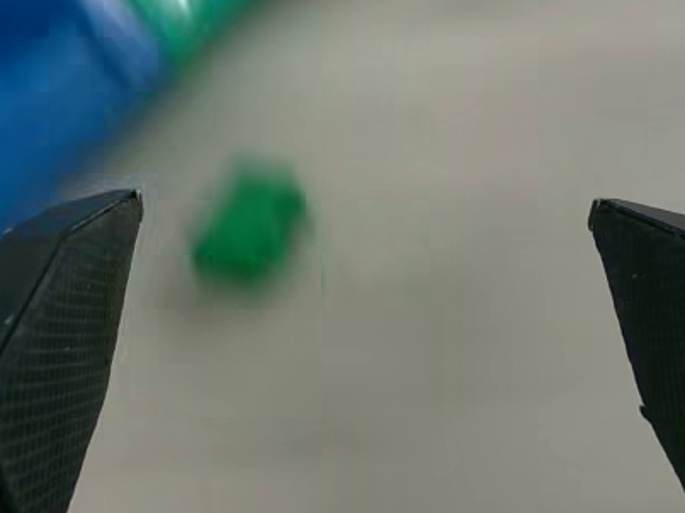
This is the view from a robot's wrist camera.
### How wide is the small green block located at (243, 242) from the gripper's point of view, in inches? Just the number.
0.9

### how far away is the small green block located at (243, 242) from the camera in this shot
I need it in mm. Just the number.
166

